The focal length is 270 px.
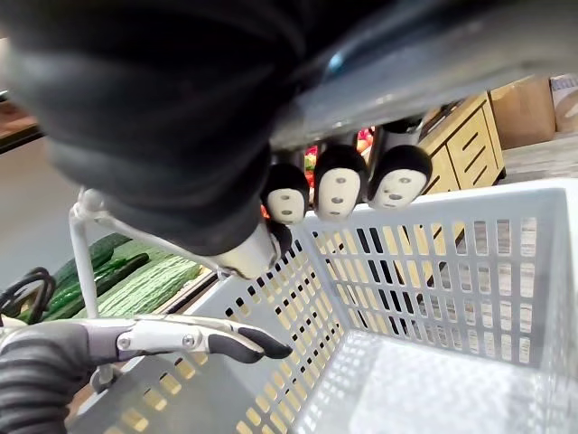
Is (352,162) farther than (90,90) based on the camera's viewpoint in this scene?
Yes

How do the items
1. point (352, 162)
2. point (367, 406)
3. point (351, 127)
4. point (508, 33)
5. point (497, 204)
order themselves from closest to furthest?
point (508, 33) → point (351, 127) → point (352, 162) → point (497, 204) → point (367, 406)

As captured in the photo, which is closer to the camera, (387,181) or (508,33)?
(508,33)

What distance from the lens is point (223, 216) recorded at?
0.07 meters

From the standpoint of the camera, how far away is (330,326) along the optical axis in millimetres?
352

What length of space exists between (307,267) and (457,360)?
18.2 centimetres

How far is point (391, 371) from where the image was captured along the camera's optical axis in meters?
0.30

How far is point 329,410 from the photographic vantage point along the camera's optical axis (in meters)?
0.31

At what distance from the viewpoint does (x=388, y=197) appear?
102mm

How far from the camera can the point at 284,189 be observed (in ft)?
0.30

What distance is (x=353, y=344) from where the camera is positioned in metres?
0.35

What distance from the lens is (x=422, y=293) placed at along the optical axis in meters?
0.28

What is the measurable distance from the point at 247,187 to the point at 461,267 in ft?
0.79

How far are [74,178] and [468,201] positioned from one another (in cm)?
24.8

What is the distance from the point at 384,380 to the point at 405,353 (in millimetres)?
37

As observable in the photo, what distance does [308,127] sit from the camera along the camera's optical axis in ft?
0.21

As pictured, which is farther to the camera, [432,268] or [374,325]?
[374,325]

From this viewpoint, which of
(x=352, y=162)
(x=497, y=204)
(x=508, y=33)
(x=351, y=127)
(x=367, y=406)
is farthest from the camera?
(x=367, y=406)

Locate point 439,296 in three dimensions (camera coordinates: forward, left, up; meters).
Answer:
(0.268, -0.153, -0.068)

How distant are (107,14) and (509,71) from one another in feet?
0.21

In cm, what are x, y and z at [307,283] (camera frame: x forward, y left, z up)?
(33.1, -2.9, -6.8)

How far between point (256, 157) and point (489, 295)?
10.51 inches

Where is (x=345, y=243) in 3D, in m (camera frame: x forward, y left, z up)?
(0.302, -0.069, -0.018)
